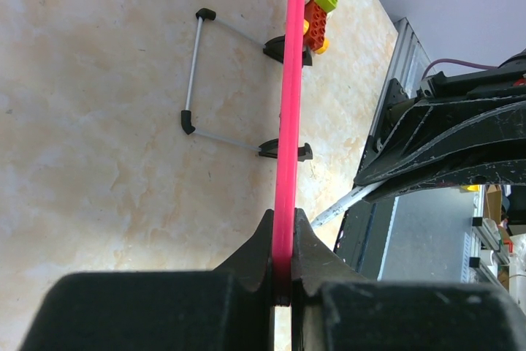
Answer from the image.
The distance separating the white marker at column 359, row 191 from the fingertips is 10.5 cm.
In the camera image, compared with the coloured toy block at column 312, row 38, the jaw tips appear lower.
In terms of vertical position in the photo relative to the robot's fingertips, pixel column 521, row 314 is further down.
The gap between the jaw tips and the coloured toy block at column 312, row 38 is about 38.5 cm.
